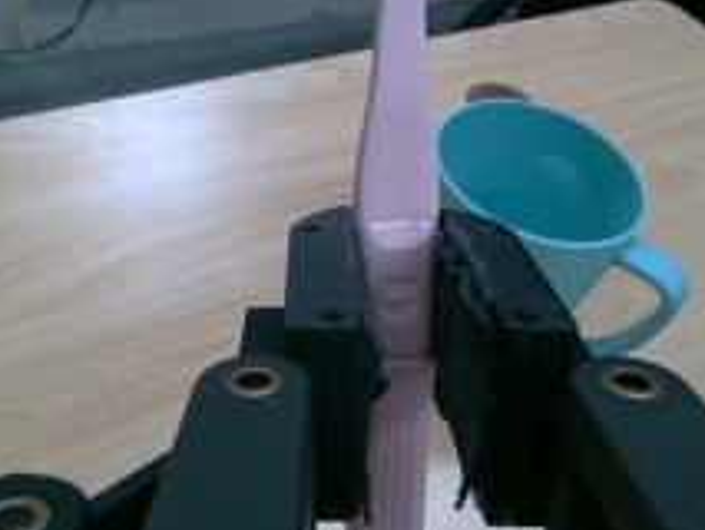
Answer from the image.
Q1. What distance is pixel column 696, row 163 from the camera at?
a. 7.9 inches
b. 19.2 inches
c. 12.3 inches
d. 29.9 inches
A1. b

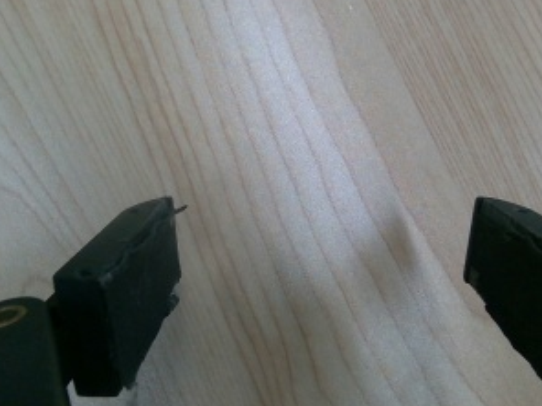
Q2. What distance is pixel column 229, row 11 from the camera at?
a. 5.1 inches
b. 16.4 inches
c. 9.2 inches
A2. a

